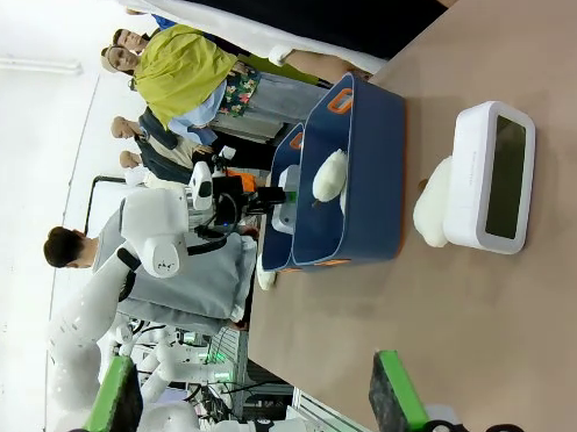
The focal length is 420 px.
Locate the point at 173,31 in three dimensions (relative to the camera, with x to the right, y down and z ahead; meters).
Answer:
(-0.611, -1.001, 2.070)

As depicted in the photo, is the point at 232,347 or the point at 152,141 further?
the point at 152,141

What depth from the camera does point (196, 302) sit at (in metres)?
1.753

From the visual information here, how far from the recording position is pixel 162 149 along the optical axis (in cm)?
307.0

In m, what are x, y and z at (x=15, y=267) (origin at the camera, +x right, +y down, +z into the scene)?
(-3.253, 0.563, 4.264)

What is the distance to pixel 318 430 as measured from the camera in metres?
1.013

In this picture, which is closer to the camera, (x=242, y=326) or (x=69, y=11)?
(x=242, y=326)

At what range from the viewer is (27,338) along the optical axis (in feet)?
13.692

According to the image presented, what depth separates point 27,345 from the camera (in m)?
4.160

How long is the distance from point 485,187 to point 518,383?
0.608ft

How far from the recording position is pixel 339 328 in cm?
70.9

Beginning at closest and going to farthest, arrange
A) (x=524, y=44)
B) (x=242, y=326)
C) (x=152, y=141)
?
(x=524, y=44)
(x=242, y=326)
(x=152, y=141)

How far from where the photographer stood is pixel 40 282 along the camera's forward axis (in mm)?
4356

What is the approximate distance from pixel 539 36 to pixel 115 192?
17.035 ft

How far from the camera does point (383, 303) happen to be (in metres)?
0.592

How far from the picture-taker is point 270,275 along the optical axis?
109.2 centimetres

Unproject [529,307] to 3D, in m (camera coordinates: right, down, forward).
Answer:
(0.225, 0.081, 0.340)

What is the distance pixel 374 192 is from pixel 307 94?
1.868m

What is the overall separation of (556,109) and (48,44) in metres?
5.612

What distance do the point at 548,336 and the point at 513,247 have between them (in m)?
0.089

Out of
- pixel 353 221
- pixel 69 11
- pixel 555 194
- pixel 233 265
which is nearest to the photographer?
pixel 555 194

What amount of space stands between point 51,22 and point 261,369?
4.525 meters

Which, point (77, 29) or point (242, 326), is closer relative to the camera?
point (242, 326)
